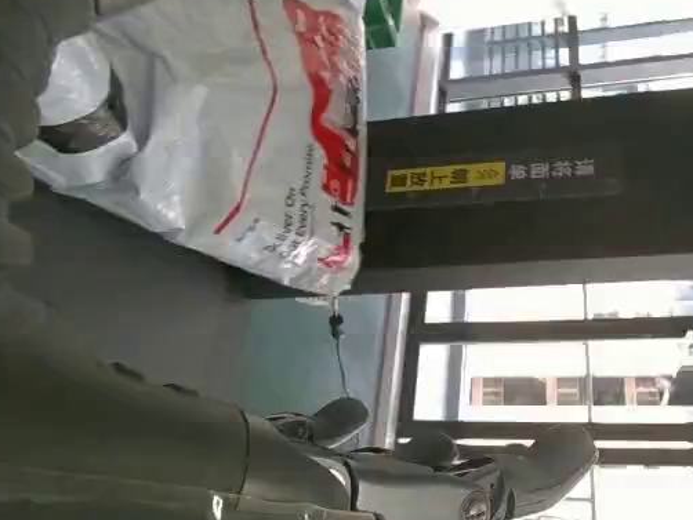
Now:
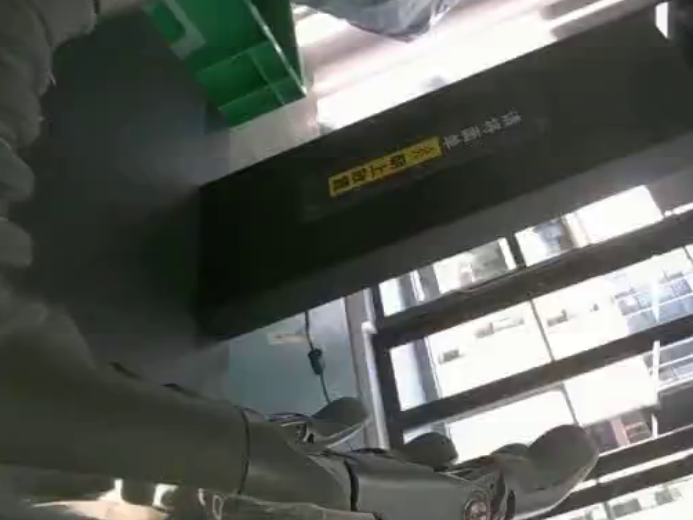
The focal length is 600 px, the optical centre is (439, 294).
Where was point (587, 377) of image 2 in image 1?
[613, 343]
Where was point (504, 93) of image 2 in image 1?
[587, 134]
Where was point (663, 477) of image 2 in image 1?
[658, 460]
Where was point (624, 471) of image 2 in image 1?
[622, 442]
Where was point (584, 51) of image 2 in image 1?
[685, 115]
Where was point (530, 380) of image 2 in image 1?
[558, 330]
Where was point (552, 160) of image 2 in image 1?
[609, 232]
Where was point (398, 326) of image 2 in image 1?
hidden
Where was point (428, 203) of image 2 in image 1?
[474, 235]
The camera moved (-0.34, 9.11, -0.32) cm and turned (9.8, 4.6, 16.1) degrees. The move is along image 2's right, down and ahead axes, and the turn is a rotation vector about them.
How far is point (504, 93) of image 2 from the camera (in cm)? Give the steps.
In image 1: (587, 134)
Lens distortion: small
With the camera's turn undone = (587, 134) rotated by (-9.8, -4.6, -16.1) degrees = (500, 214)
Disparity in y = 214 - 93 = 121 px
Pixels from centre = 214 - 294 = -80 px
Depth = (focal length * move down - pixels from centre * move ahead) / disparity = (600 * 9.11 - (-80) * (-0.32)) / 121 = (5466 - 25.6) / 121 = 5440.4 / 121 = 45.0 cm
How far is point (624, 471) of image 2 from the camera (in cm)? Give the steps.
In image 1: (622, 442)
Lens distortion: small
With the camera's turn undone = (622, 442) rotated by (-9.8, -4.6, -16.1) degrees = (628, 497)
Disparity in y = 497 - 471 = 26 px
Pixels from centre = 497 - 294 = 203 px
Depth = (focal length * move down - pixels from centre * move ahead) / disparity = (600 * 9.11 - 203 * (-0.32)) / 26 = (5466 - (-64.96)) / 26 = 5530.96 / 26 = 212.7 cm
